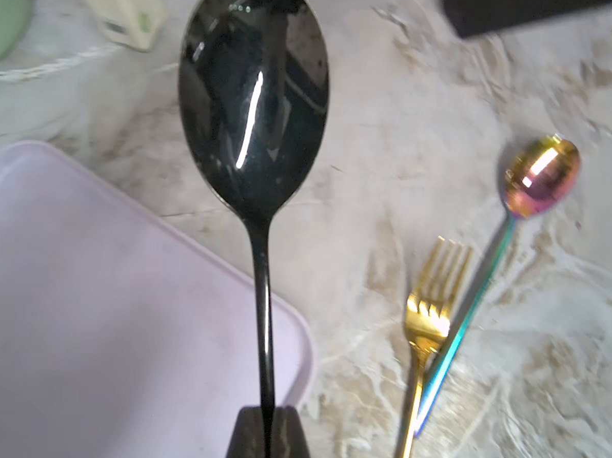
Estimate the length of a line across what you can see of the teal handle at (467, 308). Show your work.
Real size ≈ 14.6 cm
Endpoints: (415, 420), (511, 214)
Size in the image = sqrt((511 - 415)^2 + (420 - 214)^2) = 227 px
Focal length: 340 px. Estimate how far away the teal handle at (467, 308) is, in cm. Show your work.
Depth = focal length * real size / size in the image = 340 * 14.6 / 227 = 21.9 cm
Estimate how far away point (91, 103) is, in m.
0.27
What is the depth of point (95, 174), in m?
0.25
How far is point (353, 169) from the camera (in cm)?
25.1
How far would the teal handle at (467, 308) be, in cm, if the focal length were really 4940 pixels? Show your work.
Depth = focal length * real size / size in the image = 4940 * 14.6 / 227 = 317.7 cm
